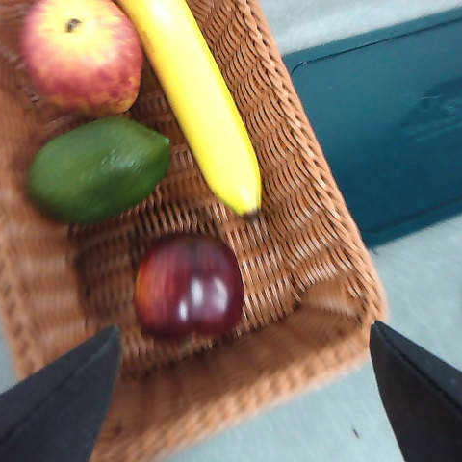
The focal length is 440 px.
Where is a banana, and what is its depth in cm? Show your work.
Location: (201, 95)
Edges: (174, 113), (227, 87)
Apparent span = sqrt((227 - 174)**2 + (113 - 87)**2) = 59 px
Physical span ~ 3.7 cm
Depth = focal length * physical span / apparent span = 440 * 3.7 / 59 = 27.6 cm
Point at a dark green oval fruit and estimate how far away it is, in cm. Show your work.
Location: (98, 168)
Edges: (33, 199), (169, 139)
Apparent span = sqrt((169 - 33)**2 + (199 - 139)**2) = 149 px
Physical span ~ 8.6 cm
Depth = focal length * physical span / apparent span = 440 * 8.6 / 149 = 25.4 cm
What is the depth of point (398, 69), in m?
0.354
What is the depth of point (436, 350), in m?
0.312
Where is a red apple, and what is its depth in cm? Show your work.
Location: (84, 53)
Edges: (23, 57), (143, 57)
Apparent span = 143 - 23 = 120 px
Physical span ~ 6.7 cm
Depth = focal length * physical span / apparent span = 440 * 6.7 / 120 = 24.6 cm
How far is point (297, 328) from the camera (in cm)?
27.1
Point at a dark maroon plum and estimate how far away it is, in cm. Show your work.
Location: (189, 285)
Edges: (136, 286), (243, 286)
Apparent span = 243 - 136 = 107 px
Physical span ~ 6.0 cm
Depth = focal length * physical span / apparent span = 440 * 6.0 / 107 = 24.7 cm
